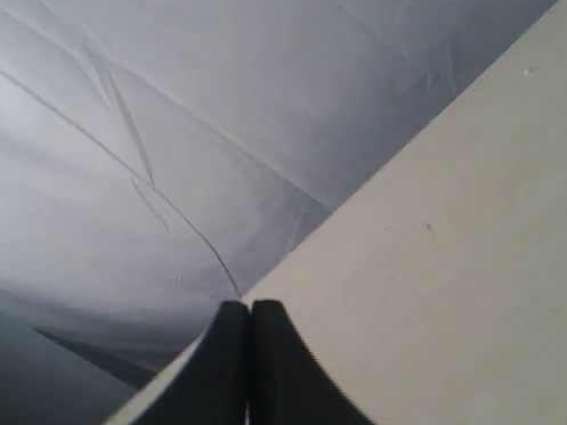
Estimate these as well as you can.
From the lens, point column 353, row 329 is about 21.1 inches away.
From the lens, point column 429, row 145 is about 25.6 inches away.
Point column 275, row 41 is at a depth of 29.8 inches.
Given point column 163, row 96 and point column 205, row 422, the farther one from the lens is point column 163, row 96.
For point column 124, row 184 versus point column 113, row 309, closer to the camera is point column 124, row 184.
